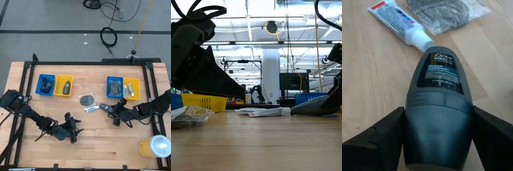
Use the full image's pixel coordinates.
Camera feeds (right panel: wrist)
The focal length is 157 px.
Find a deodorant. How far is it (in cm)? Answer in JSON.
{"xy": [437, 102], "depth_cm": 8.7}
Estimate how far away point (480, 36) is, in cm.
18.7
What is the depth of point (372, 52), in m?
0.16
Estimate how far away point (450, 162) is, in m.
0.08
